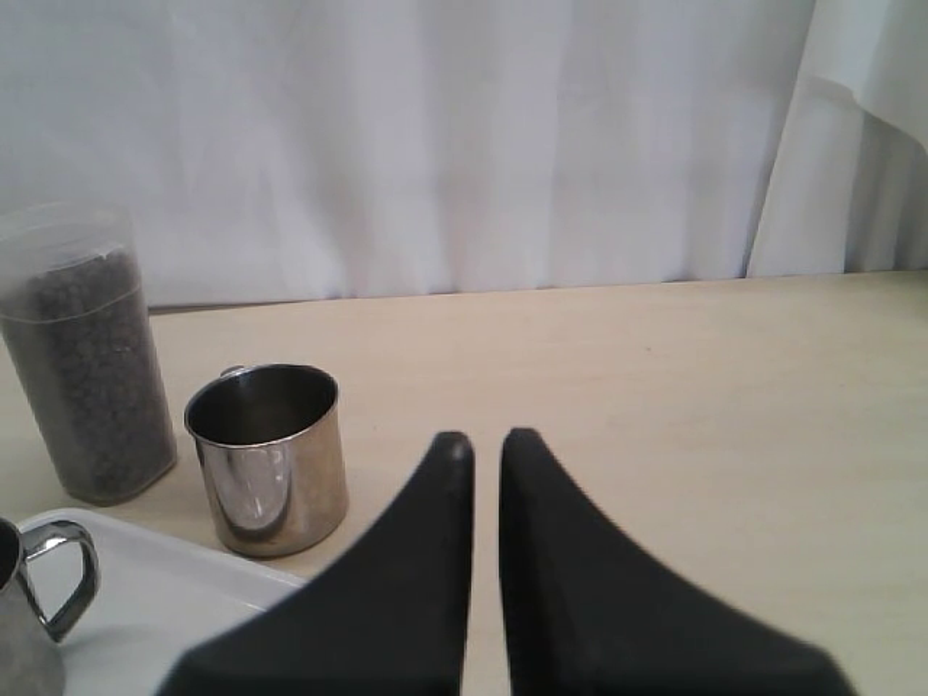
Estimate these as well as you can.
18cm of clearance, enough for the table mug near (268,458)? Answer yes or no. Yes.
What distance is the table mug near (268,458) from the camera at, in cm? 37.1
